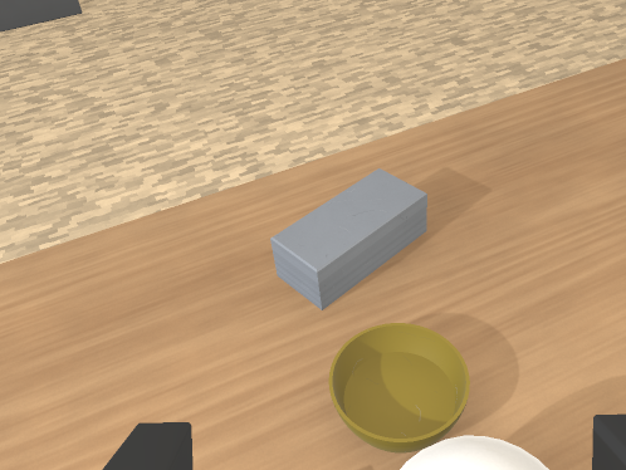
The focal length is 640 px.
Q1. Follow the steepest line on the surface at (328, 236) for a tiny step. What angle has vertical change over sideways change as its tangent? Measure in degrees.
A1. 0

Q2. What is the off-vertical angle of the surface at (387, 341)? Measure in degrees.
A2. 18

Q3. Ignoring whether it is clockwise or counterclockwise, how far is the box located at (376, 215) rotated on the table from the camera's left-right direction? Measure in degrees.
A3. 42

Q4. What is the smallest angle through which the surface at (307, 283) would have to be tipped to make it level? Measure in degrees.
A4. 90

